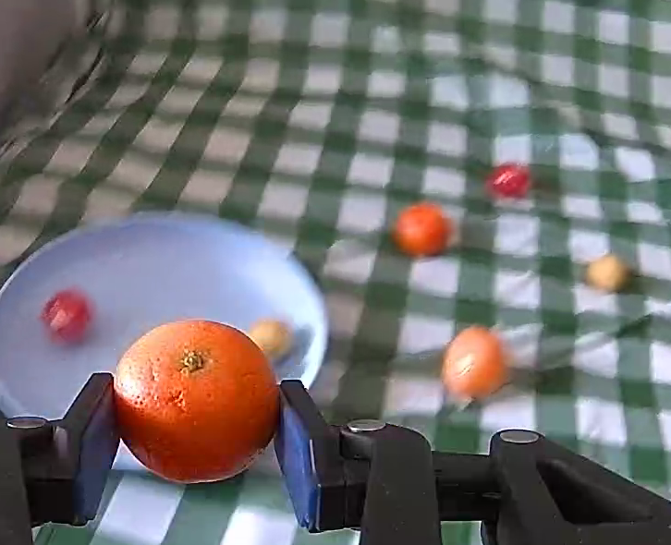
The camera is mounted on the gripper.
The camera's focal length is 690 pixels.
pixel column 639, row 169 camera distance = 0.574 m.
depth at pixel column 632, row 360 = 0.438 m.
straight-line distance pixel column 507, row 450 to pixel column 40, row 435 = 0.068 m.
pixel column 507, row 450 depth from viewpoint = 0.095 m.
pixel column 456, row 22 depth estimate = 0.647 m.
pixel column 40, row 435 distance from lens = 0.093 m.
